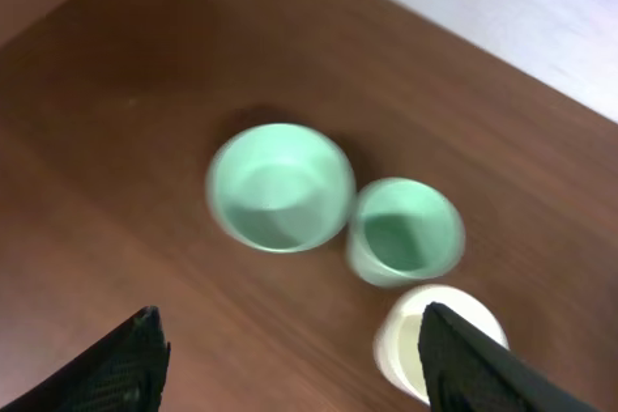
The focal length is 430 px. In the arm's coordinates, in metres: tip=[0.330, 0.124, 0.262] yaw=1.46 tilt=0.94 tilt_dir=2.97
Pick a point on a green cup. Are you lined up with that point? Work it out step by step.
Green cup: at (280, 181)
Spot straight below the gripper: (268, 376)
Gap right in the picture ≈ 0.005 m
Gap up in the picture ≈ 0.174 m
Picture right, in the arm's axes = (cos(yaw), sin(yaw)) = (cos(1.46), sin(1.46)) = (0.111, 0.994)
Picture up, in the arm's axes = (-sin(yaw), cos(yaw)) = (-0.994, 0.111)
Move = gap right * picture right + gap up * picture up = 0.005 * (0.111, 0.994) + 0.174 * (-0.994, 0.111) = (-0.172, 0.024) m
New position = tip + move = (0.330, 0.124) + (-0.172, 0.024) = (0.158, 0.148) m
Length of the move = sqrt((-0.172)^2 + 0.024^2) = 0.174 m
Lined up (within 0.02 m)? 0.174 >= 0.02, so no
